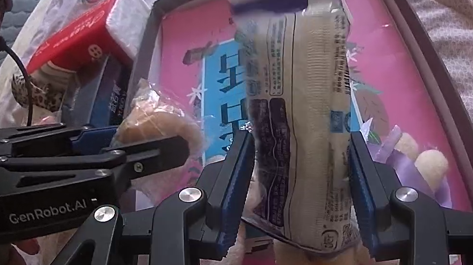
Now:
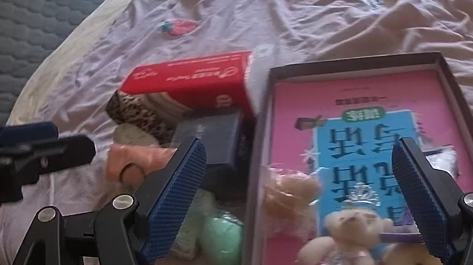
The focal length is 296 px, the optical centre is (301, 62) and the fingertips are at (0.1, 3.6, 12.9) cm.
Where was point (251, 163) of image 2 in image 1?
[123, 117]
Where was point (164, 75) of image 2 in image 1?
[53, 42]
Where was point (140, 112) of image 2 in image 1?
[34, 89]
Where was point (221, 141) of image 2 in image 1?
[90, 97]
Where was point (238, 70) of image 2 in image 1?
[104, 12]
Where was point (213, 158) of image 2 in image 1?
[81, 120]
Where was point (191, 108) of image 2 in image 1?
[73, 70]
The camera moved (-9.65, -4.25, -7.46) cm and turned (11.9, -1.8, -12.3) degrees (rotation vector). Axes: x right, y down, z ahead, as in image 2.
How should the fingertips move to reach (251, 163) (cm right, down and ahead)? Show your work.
Match in image 1: (123, 117)
Lens distortion: too large to triangulate
Depth: about 26.7 cm
Right of the camera: about -4.8 cm
Down from the camera: about 9.6 cm
Offset = (right, down, depth) - fingertips = (-4.8, 9.6, 26.7) - (0.1, 3.6, 12.9) = (-4.9, 6.0, 13.8) cm
Between the fingers? no
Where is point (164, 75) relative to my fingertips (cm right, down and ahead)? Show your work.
Match in image 1: (53, 42)
Lens distortion: too large to triangulate
Depth: about 32.9 cm
Right of the camera: about -16.5 cm
Down from the camera: about 1.5 cm
Offset = (right, down, depth) - fingertips = (-16.5, 1.5, 32.9) - (0.1, 3.6, 12.9) = (-16.6, -2.1, 20.0) cm
Between the fingers? no
